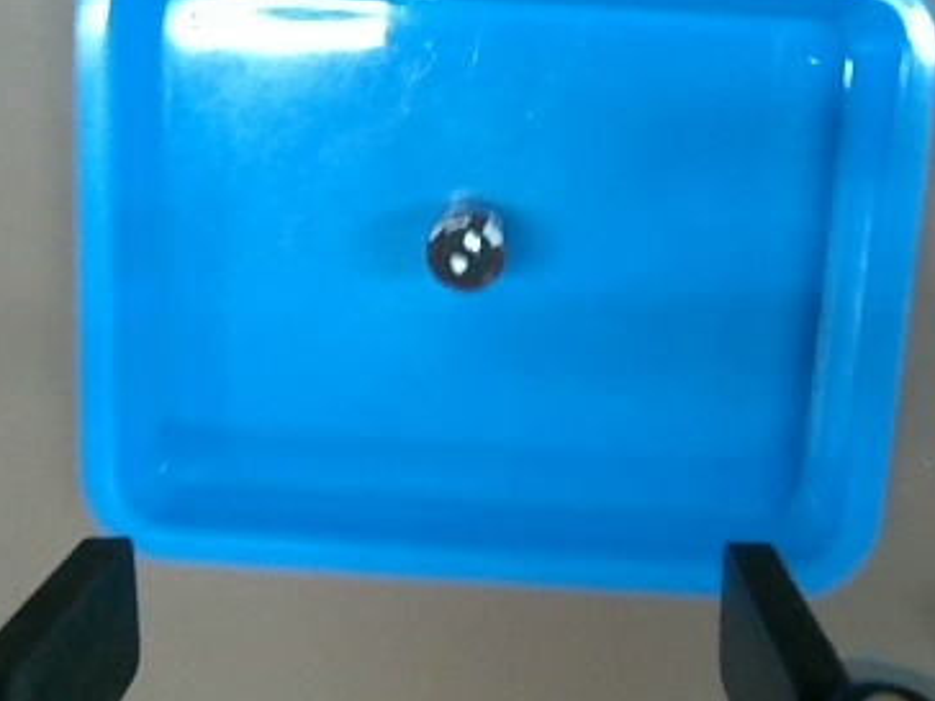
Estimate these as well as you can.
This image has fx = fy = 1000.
Tell me the distance from the viewpoint to the tray @ <127, 365>. Give it in cm. Number only.
41.7

Could you tell me how far to the left or right the tray @ <127, 365> is from the fingers (cm)? Number only. Count right as positive.
-14.3

